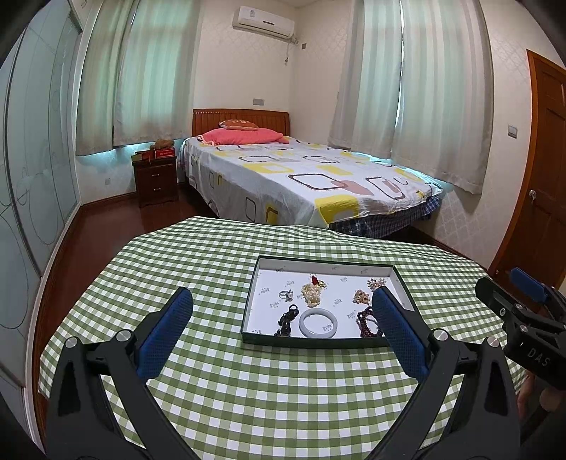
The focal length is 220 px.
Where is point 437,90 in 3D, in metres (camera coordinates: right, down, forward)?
(1.254, -1.121, 1.165)

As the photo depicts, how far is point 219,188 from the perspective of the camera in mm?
1341

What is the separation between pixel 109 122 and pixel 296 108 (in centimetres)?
236.9

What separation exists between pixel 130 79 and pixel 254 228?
2.236 metres

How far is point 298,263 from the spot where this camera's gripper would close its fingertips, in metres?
0.363

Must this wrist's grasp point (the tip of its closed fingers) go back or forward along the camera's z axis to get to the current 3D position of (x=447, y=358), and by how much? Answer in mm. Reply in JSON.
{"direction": "back", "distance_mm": 81}

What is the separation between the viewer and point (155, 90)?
65.66 inches

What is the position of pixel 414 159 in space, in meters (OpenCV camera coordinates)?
(1.126, -0.587, 1.557)

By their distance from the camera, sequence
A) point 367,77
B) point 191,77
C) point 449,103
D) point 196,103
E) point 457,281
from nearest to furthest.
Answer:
point 457,281, point 449,103, point 367,77, point 191,77, point 196,103

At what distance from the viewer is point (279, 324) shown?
36.0 cm

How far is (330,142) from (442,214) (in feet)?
4.738

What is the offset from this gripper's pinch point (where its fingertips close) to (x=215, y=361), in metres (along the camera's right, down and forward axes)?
(-0.104, 0.171, 0.149)

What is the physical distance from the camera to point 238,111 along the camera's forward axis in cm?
240.6

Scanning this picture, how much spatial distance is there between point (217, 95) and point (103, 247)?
2.081 meters

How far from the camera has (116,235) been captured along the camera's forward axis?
1.408 meters

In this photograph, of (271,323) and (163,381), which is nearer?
(163,381)

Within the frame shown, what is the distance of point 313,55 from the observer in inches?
85.88

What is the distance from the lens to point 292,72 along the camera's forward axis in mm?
2554

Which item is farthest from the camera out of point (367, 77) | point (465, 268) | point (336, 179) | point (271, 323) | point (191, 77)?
point (191, 77)

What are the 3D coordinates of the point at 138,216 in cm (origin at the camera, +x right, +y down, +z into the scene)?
(-135.3, -11.5, 171.9)

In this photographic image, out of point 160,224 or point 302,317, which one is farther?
point 160,224

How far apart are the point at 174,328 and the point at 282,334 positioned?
287mm

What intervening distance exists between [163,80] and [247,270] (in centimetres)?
236.7

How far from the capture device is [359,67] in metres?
1.671

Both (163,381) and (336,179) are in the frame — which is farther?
(336,179)

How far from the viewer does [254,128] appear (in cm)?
222.9

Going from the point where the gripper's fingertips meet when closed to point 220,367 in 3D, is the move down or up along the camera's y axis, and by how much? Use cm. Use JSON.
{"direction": "down", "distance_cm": 17.6}
